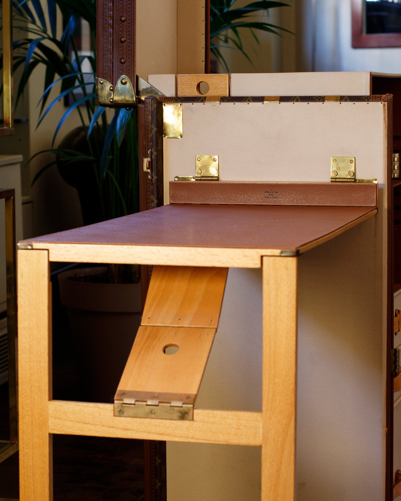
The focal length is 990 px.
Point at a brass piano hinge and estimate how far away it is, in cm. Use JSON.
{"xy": [153, 405], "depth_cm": 163.9}
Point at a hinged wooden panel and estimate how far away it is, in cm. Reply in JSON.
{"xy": [185, 296], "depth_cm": 177.2}
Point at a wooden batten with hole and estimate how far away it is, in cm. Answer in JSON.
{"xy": [171, 342], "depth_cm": 172.0}
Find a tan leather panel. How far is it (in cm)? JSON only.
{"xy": [216, 226], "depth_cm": 180.9}
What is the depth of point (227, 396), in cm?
235.2
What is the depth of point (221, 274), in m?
1.785
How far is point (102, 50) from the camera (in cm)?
218.9
